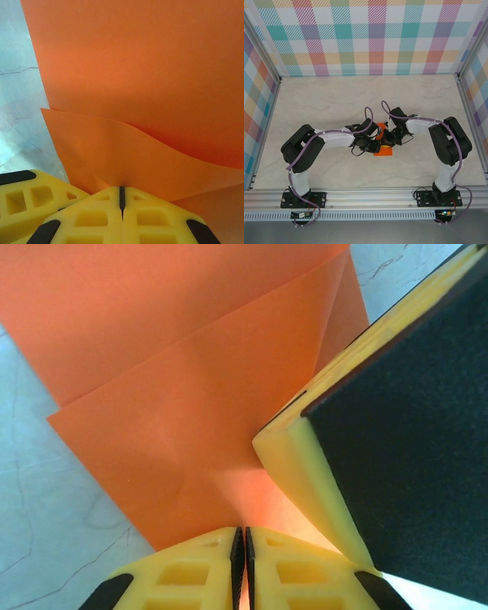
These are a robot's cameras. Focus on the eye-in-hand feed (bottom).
(1) How much farther forward along the tool axis is the paper @ <191, 396> than the fingertips?
Solution: Approximately 0.7 cm
(2) Which way must you shift to be aligned with the paper @ <191, 396>: left or right?
Solution: Left
